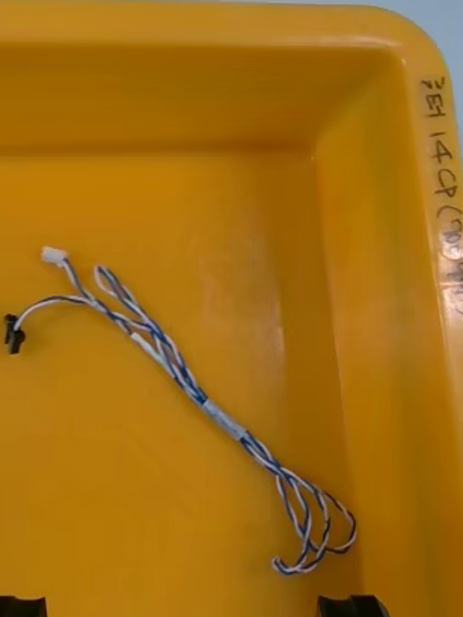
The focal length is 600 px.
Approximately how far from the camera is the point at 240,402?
233mm

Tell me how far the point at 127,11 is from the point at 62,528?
0.570 feet

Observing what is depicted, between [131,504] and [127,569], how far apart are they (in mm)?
23

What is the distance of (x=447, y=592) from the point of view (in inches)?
7.47

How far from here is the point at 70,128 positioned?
21.8 centimetres

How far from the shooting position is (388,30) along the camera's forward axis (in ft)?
0.660

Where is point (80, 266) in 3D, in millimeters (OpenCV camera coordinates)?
(-58, -16, 225)

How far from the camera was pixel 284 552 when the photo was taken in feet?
0.749

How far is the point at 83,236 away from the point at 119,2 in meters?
0.084

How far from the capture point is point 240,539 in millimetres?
224

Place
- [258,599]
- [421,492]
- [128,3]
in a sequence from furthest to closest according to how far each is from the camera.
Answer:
[258,599] → [421,492] → [128,3]

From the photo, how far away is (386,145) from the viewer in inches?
8.22

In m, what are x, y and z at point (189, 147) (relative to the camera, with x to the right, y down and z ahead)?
(-0.017, -0.065, 0.242)

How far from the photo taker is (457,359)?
18.7 centimetres

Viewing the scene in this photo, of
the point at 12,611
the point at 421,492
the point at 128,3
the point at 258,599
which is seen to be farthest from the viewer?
the point at 258,599

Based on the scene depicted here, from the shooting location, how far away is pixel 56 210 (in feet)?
0.743

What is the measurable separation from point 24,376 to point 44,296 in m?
0.031

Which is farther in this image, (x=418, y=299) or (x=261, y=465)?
(x=261, y=465)

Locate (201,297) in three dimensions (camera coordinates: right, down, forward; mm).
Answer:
(-12, -4, 236)

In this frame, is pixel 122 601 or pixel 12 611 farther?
pixel 122 601

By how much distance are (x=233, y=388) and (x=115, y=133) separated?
0.353 feet

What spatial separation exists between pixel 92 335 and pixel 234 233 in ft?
0.232

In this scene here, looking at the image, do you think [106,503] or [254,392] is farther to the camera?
[254,392]
